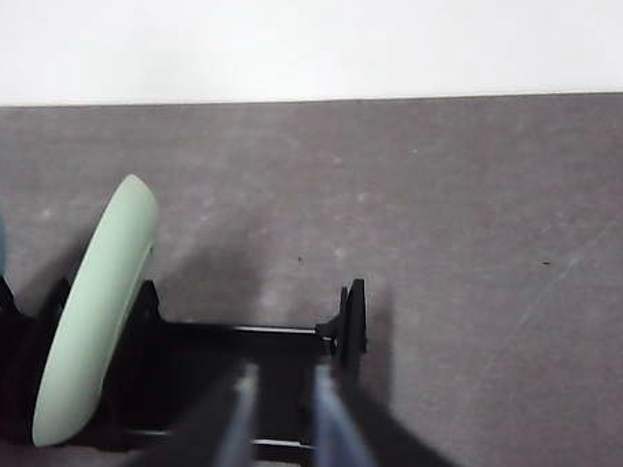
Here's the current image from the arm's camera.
**If I'm looking through this camera, how far away is the rack at [345, 322] (millimeters)?**
439mm.

**Which of the surface at [81, 275] or the surface at [478, 30] is the shorter distance from the camera?**
The surface at [81, 275].

**Based on this photo, what's the distance between the surface at [605, 112] and the rack at [345, 322] (millimeters)?**
471mm.

**Report the depth value at the surface at [605, 112]. Answer in millimeters.**
729mm.

**Say which is nearer to the lens: the surface at [6, 348] or the surface at [548, 185].**
The surface at [6, 348].

**Tell me the distance from the camera to the surface at [295, 65]. Answer in millimeters.**
775mm.

